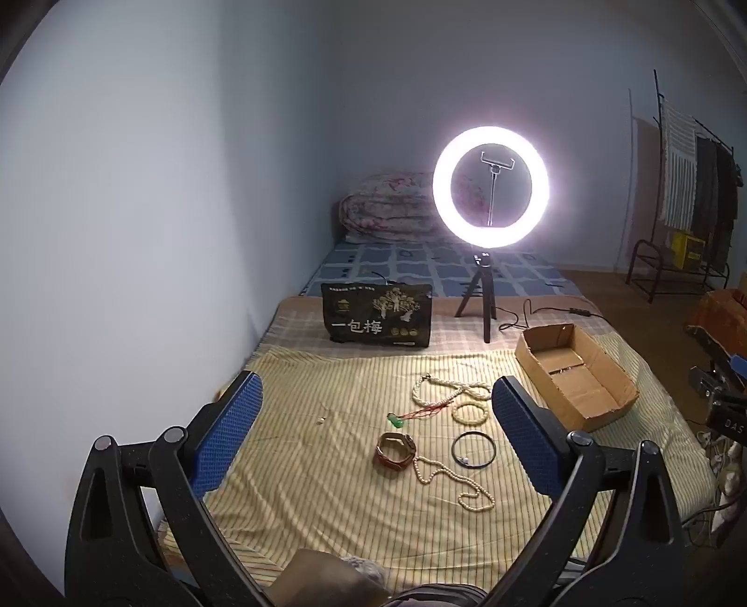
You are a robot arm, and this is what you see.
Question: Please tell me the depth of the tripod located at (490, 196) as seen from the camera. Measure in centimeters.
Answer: The tripod located at (490, 196) has a depth from the camera of 54.3 centimeters.

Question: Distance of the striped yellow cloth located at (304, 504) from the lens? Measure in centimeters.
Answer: The striped yellow cloth located at (304, 504) lies at roughly 30.9 centimeters from the camera.

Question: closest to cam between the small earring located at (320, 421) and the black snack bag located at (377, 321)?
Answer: For the small earring located at (320, 421) versus the black snack bag located at (377, 321), closer to the camera is the small earring.

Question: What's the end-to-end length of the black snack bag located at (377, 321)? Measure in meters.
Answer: The longest side of the black snack bag located at (377, 321) is approximately 0.237 meters.

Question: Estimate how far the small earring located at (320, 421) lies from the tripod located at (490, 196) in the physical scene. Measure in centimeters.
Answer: From the tripod located at (490, 196) to the small earring located at (320, 421) it is 54.4 centimeters.

